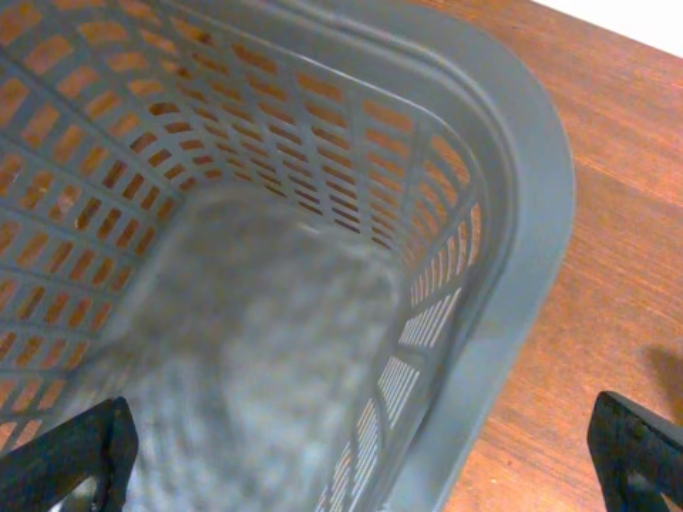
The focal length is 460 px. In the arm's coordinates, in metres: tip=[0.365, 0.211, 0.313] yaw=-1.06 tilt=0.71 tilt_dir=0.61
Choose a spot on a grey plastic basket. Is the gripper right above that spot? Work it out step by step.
Grey plastic basket: pixel (97, 105)
Going straight down, the gripper lands at: (396, 385)
Offset right in the image ≈ -0.189 m
Offset up in the image ≈ 0.178 m
Image right, in the arm's axes = (cos(yaw), sin(yaw)) = (cos(-1.06), sin(-1.06)) = (0.489, -0.872)
Image up, in the arm's axes = (-sin(yaw), cos(yaw)) = (0.872, 0.489)
Move = offset right × image right + offset up × image up = -0.189 × (0.489, -0.872) + 0.178 × (0.872, 0.489) = (0.063, 0.252) m
Target = tip + move = (0.365, 0.211) + (0.063, 0.252) = (0.428, 0.463) m
Length of the move = √(0.063² + 0.252²) = 0.260 m
Lined up (within 0.02 m)? 0.260 ≥ 0.02, so no
